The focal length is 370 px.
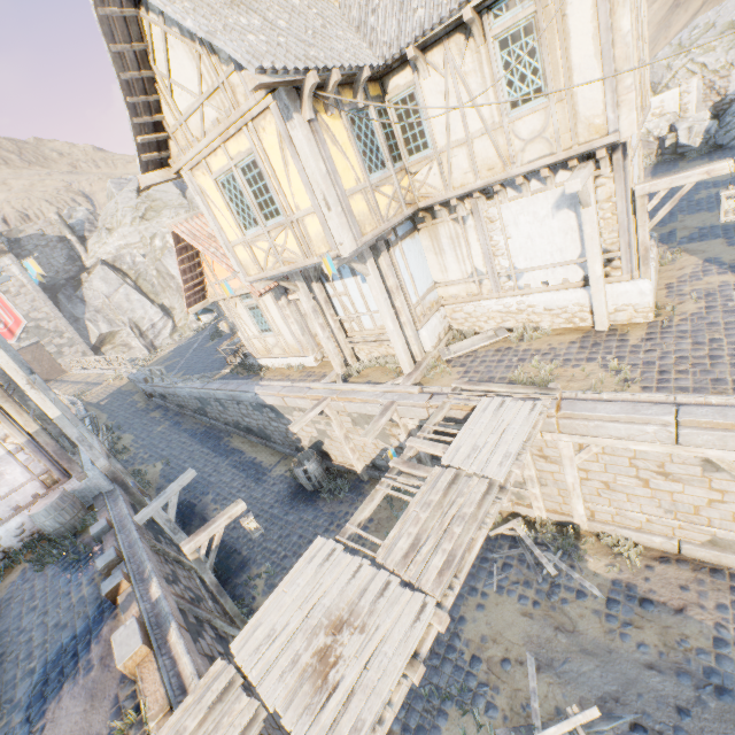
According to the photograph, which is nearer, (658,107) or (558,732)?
(558,732)

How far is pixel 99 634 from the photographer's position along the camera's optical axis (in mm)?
6840

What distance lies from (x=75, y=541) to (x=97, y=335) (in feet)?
125

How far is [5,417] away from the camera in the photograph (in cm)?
1006

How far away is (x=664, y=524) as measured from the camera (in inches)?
283

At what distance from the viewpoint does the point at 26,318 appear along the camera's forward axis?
35906 millimetres

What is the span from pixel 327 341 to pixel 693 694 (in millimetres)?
10367

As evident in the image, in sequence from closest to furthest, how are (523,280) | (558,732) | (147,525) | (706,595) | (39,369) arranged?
(558,732)
(706,595)
(523,280)
(147,525)
(39,369)

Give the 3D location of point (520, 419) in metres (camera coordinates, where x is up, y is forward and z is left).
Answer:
(-1.00, 7.01, -2.92)

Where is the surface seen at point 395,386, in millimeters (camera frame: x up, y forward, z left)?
(-509, 9867, -755)

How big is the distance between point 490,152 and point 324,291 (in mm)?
5781

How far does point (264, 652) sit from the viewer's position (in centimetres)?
509

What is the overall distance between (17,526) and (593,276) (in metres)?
16.4

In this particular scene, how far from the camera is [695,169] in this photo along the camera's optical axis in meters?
6.83

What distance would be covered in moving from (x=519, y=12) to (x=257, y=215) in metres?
6.16

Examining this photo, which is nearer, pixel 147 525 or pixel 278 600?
pixel 278 600

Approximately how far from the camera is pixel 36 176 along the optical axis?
75.5m

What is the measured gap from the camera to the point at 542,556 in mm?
8016

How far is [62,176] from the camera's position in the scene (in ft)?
248

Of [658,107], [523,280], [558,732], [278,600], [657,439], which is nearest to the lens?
[558,732]

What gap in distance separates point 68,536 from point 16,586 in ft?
4.39

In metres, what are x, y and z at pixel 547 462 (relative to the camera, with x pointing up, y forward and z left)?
(-2.04, 7.90, -3.86)

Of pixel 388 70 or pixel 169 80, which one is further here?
pixel 388 70
